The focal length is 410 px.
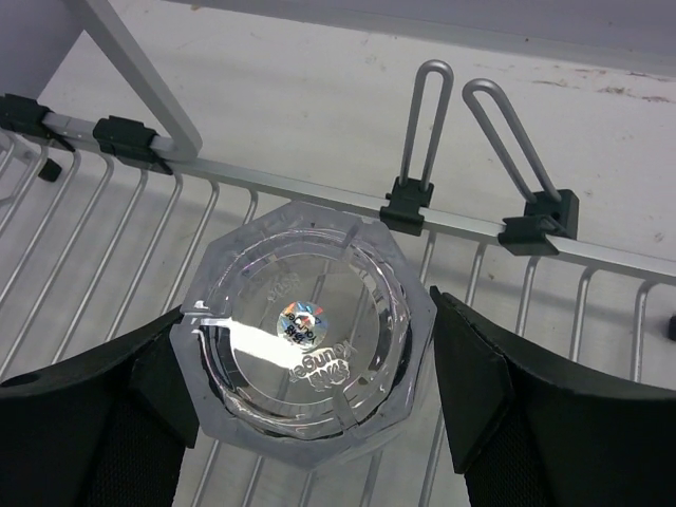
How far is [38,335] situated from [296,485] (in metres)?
0.188

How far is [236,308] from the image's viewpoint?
0.392 ft

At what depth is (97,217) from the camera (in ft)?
0.931

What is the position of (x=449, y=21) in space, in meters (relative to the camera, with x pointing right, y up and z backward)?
(0.080, 0.180, -0.313)

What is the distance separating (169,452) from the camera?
113 millimetres

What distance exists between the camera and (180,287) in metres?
0.255

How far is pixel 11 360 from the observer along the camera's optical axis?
0.789 ft

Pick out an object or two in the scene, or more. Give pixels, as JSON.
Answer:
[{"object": "upturned clear cup", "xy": [306, 327]}]

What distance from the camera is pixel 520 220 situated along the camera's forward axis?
166mm

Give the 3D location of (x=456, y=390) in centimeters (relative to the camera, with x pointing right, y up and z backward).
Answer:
(3.4, -4.0, -12.3)

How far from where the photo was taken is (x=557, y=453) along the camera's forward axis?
6.4 cm

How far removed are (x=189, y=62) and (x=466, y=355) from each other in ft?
1.052

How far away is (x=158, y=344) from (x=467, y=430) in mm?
87

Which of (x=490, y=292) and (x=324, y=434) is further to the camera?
(x=490, y=292)

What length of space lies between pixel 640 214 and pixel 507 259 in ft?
0.273

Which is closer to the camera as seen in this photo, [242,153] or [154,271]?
[154,271]

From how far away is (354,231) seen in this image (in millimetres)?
127

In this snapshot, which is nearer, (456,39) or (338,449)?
(338,449)
